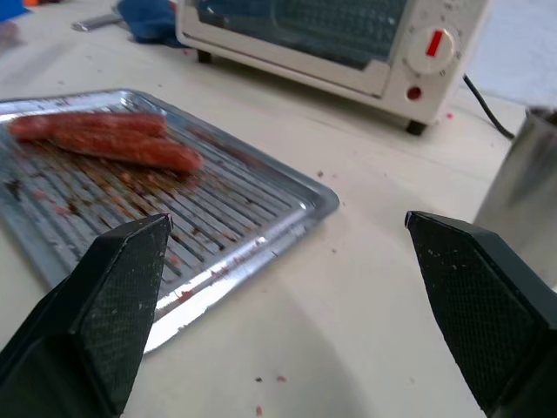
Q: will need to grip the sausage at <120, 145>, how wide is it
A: 2.1cm
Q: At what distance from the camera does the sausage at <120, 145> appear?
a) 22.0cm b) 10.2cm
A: a) 22.0cm
